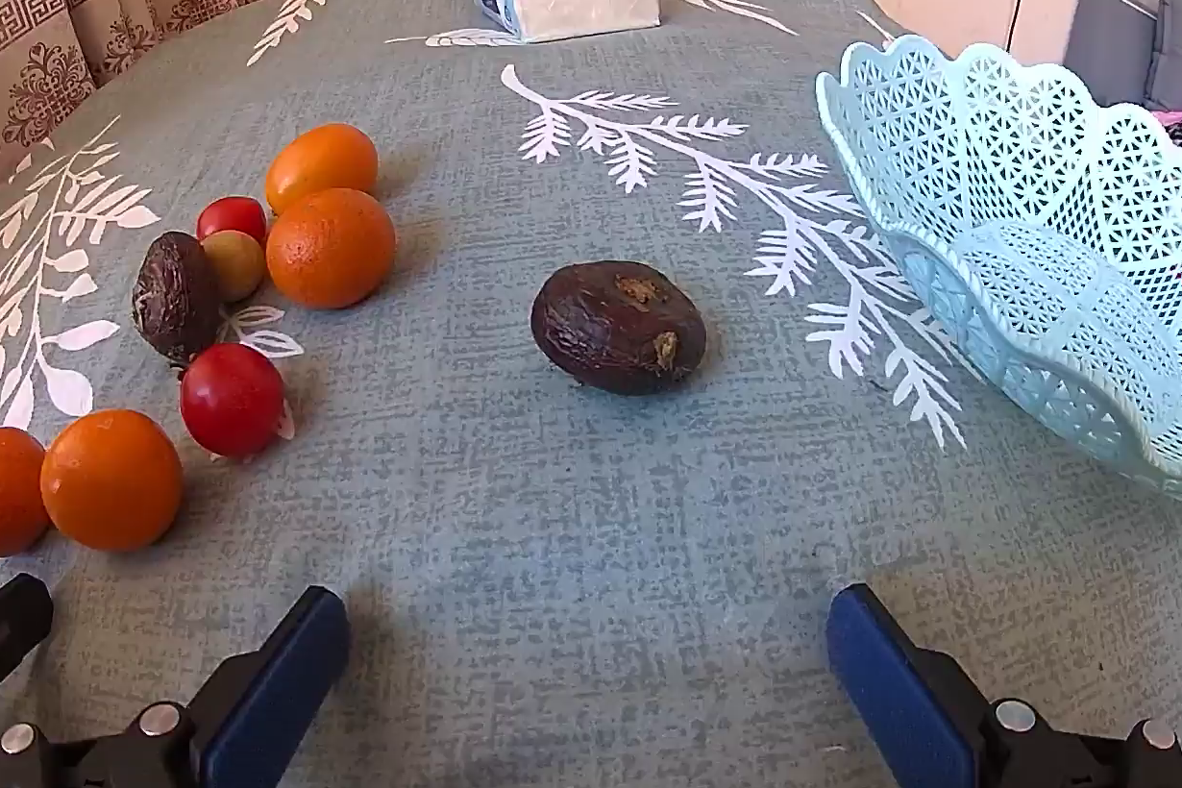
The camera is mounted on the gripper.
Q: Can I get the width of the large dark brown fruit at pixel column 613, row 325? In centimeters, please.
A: 4 cm
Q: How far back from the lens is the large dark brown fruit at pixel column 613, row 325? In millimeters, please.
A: 123 mm
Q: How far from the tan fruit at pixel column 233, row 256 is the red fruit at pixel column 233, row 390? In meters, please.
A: 0.07 m
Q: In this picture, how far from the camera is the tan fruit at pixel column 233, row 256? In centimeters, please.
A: 16 cm
